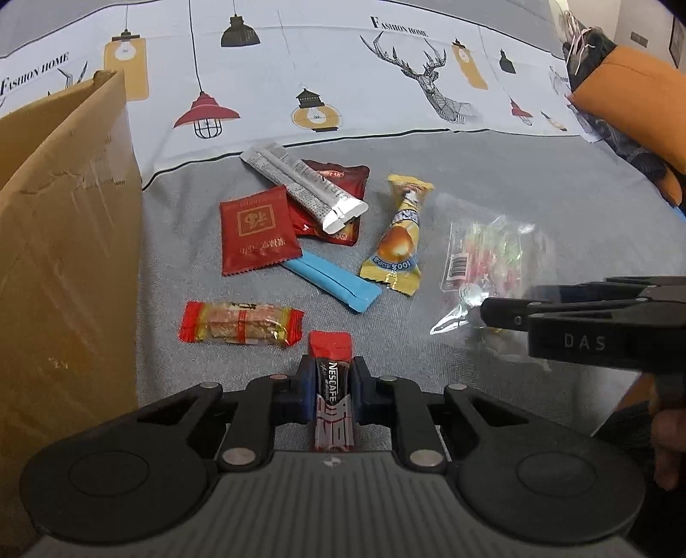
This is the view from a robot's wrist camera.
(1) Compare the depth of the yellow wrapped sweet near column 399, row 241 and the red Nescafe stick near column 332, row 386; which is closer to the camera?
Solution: red Nescafe stick
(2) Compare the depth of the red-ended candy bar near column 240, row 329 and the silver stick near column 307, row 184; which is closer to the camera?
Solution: red-ended candy bar
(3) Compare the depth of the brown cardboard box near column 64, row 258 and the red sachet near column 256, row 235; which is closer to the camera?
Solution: brown cardboard box
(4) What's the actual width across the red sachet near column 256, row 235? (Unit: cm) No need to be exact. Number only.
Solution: 5
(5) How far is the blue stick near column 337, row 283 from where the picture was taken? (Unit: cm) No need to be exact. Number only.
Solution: 20
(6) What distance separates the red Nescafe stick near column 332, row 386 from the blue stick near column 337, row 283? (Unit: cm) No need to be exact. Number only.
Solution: 8
